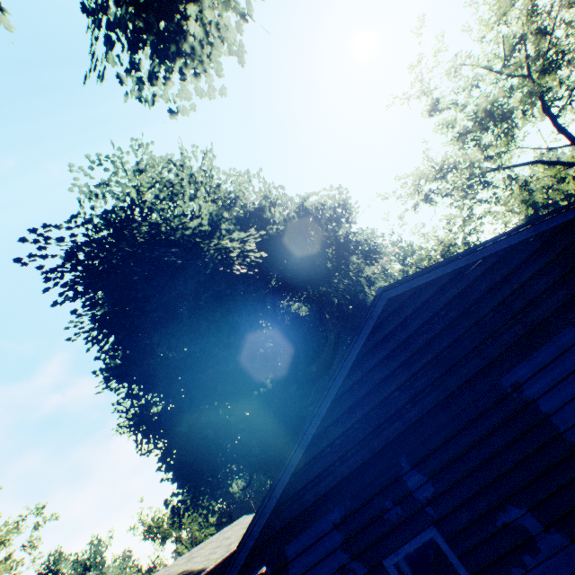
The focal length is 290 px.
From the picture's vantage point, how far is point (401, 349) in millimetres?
5398

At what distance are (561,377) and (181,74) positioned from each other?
1064cm

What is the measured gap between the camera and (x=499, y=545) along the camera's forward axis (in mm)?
4078

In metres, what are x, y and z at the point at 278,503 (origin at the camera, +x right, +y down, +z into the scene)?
(-0.17, 4.23, 5.63)

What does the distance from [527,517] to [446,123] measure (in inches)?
1128

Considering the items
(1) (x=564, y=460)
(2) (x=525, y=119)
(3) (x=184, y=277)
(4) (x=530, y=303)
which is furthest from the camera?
(2) (x=525, y=119)

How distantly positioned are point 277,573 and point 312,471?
1.88m

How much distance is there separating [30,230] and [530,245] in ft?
53.4

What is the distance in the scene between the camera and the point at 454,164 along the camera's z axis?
80.9 feet

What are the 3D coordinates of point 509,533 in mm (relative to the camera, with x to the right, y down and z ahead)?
(3145, 3476, 4066)

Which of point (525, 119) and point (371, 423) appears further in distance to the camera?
point (525, 119)

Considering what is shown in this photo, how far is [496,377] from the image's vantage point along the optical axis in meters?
4.63

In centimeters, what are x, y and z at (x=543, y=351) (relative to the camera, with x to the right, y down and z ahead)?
(396, 99, 445)

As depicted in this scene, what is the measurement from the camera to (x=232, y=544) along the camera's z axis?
2778cm

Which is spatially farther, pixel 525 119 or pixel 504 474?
pixel 525 119

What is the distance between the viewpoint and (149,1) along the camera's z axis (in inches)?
240

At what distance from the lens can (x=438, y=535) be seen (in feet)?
14.4

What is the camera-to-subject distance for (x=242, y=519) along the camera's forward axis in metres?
36.4

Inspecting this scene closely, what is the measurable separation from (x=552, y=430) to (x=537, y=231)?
2969 mm

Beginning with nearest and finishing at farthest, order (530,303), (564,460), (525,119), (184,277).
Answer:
(564,460) < (530,303) < (184,277) < (525,119)

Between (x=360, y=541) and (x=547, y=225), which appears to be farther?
(x=360, y=541)

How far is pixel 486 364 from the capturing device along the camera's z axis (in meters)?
4.74

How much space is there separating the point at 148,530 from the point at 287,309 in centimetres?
6653
